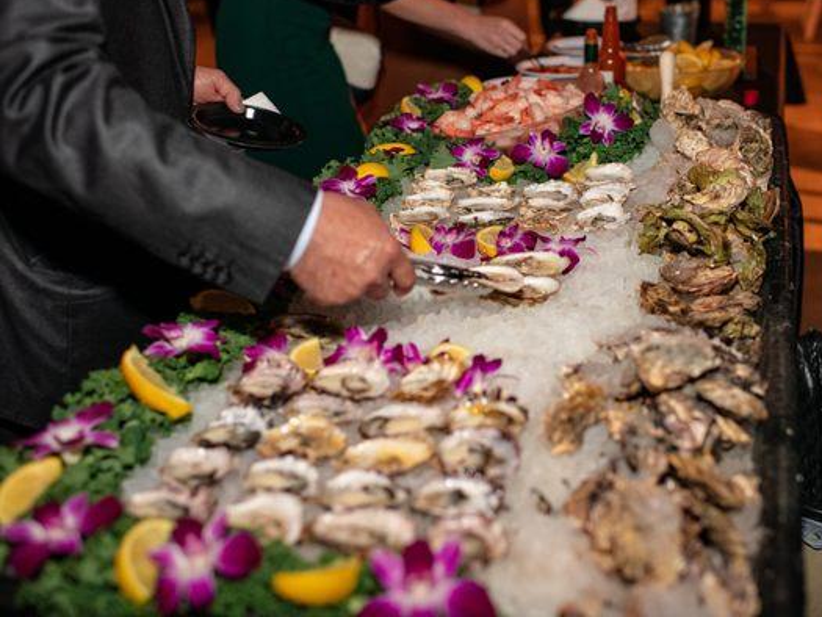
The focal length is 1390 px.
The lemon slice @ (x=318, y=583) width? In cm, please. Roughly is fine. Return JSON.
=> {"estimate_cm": 3}
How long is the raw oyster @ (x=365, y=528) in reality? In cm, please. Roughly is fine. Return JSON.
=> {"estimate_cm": 8}
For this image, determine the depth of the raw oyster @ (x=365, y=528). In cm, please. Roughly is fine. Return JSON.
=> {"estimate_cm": 104}
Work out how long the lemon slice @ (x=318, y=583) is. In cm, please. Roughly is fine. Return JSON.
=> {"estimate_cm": 6}
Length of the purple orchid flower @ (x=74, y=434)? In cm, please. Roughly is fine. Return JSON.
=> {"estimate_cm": 8}
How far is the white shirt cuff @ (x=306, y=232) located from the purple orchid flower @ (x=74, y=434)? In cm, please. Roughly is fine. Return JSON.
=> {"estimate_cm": 25}
